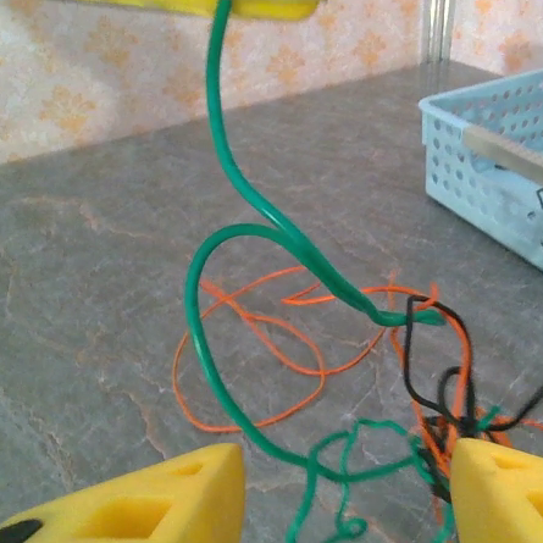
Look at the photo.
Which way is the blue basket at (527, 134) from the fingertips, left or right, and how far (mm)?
176 mm to the right
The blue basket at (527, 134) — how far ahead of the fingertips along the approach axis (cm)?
About 40.4 cm
